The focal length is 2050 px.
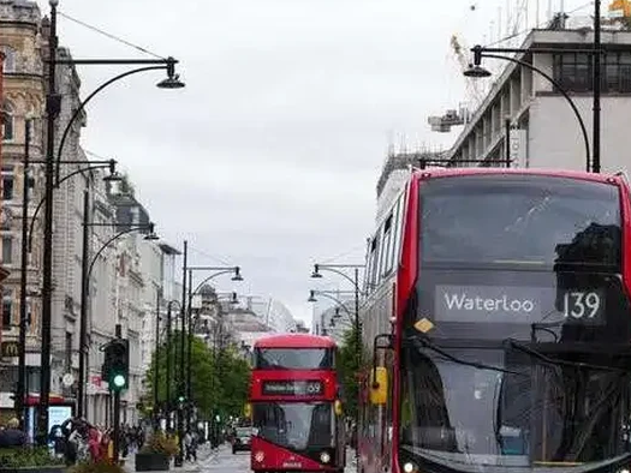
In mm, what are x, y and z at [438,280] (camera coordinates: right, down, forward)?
(1209, 433, 20154)

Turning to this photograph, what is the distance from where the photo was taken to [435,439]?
803 inches

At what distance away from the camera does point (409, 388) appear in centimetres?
2050

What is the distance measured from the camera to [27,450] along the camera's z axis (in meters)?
31.1

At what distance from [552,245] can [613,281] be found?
0.72 metres

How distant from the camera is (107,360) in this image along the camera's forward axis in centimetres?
3767

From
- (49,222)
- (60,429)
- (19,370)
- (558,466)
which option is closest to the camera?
(558,466)

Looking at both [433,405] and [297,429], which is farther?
[297,429]

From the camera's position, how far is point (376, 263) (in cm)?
2579

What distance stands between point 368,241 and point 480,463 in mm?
9306

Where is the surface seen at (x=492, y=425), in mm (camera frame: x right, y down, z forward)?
(1745, 1870, 20184)

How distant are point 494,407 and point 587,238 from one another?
194 cm

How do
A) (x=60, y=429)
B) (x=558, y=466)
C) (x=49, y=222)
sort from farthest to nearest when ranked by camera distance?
(x=60, y=429)
(x=49, y=222)
(x=558, y=466)

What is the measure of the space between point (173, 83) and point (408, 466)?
1748 centimetres

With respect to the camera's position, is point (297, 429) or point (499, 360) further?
point (297, 429)

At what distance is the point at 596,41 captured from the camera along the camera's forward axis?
129 feet

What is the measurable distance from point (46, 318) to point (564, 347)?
65.2ft

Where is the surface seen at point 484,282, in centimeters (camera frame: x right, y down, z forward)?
(167, 46, 2014)

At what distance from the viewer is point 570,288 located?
20.2 m

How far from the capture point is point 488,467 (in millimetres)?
20156

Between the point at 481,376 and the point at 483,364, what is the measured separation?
12 centimetres

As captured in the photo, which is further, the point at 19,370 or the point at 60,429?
the point at 60,429

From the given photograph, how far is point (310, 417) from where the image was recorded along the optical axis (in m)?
58.3
